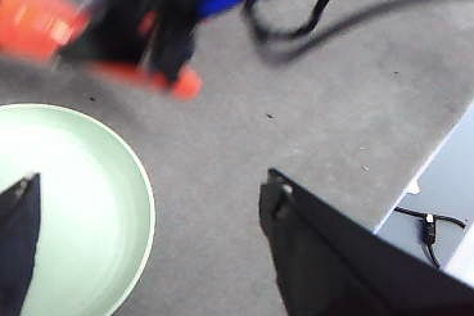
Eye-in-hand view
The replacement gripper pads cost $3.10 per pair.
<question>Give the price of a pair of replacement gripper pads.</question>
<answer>$3.10</answer>
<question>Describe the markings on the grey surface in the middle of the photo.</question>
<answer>The grey surface is mostly plain, with a few small dark specks scattered on it.</answer>
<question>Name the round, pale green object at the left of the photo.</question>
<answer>a plate or shallow bowl</answer>
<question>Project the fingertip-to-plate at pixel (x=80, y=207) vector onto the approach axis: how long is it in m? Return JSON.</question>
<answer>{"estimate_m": 0.285}</answer>
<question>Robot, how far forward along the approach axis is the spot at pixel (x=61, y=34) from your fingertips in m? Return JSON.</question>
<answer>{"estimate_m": 0.271}</answer>
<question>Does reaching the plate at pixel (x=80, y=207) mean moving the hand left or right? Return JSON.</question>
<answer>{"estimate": "left"}</answer>
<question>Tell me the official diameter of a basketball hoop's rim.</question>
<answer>18 inches (about 46 cm)</answer>
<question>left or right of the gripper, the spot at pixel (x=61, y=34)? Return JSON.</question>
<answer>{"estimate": "left"}</answer>
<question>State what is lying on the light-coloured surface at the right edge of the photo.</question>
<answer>a black cable</answer>
